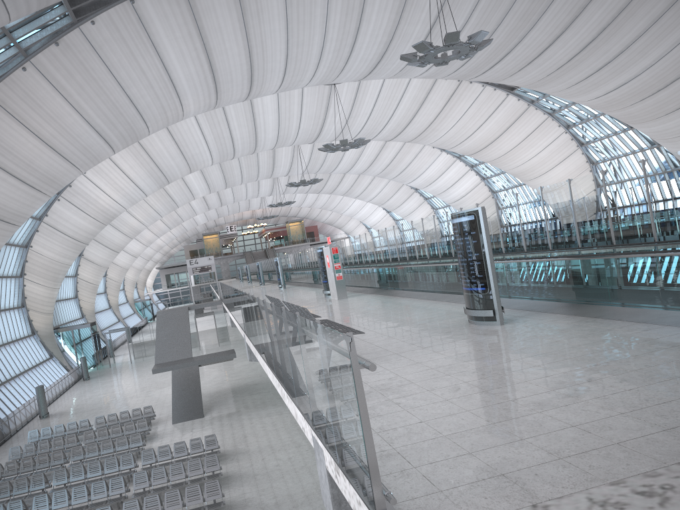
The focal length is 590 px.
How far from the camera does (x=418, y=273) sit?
50.9ft

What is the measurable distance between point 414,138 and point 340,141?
48.1 feet

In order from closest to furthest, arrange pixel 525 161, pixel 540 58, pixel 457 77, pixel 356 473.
pixel 356 473 → pixel 540 58 → pixel 457 77 → pixel 525 161

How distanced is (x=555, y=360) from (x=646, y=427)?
2.32 m

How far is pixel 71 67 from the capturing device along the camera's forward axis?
24755 mm

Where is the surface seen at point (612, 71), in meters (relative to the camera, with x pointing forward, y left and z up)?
(35.50, -16.43, 11.07)

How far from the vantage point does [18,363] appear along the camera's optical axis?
128ft

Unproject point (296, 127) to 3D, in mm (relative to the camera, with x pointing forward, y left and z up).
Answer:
(48716, 3598, 10520)

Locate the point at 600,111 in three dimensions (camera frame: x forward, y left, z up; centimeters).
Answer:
(4647, -2057, 1129)

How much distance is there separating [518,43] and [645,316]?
29.4 metres

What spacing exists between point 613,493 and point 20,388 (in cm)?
4014

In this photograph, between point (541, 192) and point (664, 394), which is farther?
point (541, 192)

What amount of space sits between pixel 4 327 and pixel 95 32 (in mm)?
24498

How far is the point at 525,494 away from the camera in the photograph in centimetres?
335

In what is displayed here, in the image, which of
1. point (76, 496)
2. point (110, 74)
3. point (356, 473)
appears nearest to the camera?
point (356, 473)

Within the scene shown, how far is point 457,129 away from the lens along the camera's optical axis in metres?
52.3

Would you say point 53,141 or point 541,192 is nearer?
point 541,192

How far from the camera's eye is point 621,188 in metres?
9.86

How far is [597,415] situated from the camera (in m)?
4.44

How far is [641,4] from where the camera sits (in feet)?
102

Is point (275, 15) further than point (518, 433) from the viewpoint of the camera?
Yes

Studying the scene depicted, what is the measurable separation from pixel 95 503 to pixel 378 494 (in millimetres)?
16943

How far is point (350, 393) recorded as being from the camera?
11.5ft
